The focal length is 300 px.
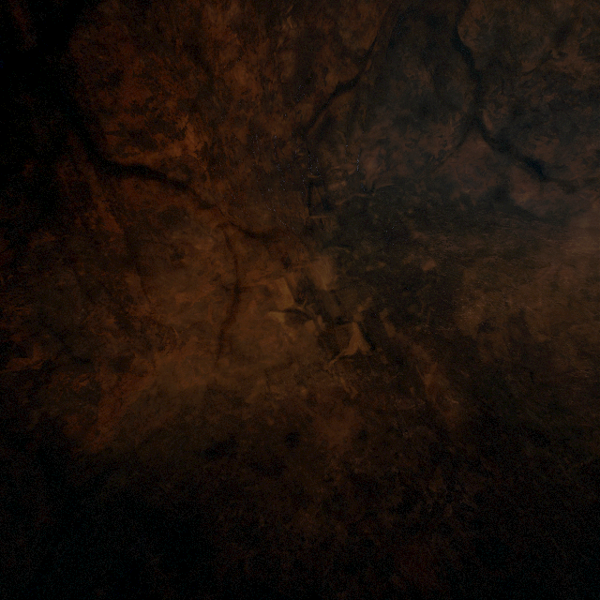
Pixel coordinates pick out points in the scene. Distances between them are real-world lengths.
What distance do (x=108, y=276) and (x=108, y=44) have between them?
1441 mm

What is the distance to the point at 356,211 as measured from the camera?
5.73 meters

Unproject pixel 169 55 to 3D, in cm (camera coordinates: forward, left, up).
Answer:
(207, 90, 169)

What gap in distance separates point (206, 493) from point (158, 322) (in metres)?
1.36

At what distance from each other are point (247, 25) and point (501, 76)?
4.67 metres

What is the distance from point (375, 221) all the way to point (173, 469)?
15.5ft

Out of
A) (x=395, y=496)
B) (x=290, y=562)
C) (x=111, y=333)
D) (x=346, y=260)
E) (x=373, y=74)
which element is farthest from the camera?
(x=373, y=74)

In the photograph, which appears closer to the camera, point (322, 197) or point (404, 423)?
point (404, 423)

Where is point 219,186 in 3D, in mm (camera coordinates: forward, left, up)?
(2629, 702, 998)

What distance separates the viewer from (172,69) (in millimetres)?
2107

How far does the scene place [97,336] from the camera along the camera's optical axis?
7.23ft

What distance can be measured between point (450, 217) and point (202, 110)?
452cm

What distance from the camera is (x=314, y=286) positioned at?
11.0ft

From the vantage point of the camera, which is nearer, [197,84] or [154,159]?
[154,159]

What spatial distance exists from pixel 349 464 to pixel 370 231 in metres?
3.86

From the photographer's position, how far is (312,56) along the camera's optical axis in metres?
3.70

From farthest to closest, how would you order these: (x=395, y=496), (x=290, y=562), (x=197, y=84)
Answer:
(x=197, y=84) > (x=395, y=496) > (x=290, y=562)

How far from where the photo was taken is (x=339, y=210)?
18.1 ft

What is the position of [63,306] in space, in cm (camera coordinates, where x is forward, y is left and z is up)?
(202, 160, -4)

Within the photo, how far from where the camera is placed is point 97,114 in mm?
1873

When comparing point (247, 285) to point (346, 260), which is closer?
point (247, 285)

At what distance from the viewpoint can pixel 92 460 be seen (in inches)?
82.4

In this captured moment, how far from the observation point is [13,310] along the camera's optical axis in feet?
5.91
